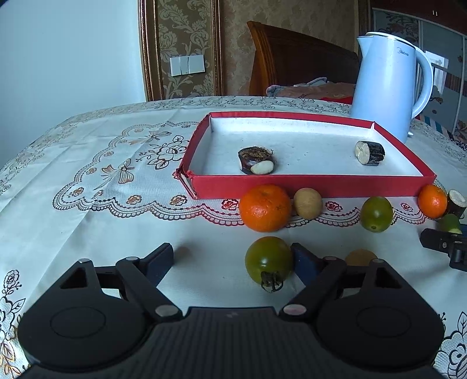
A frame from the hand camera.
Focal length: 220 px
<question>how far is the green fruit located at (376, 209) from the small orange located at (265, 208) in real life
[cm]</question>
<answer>10.4 cm</answer>
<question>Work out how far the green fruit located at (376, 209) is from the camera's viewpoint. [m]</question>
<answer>0.165 m</answer>
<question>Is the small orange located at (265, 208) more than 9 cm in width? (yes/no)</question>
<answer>no</answer>
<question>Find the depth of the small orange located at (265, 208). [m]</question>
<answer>0.169 m</answer>
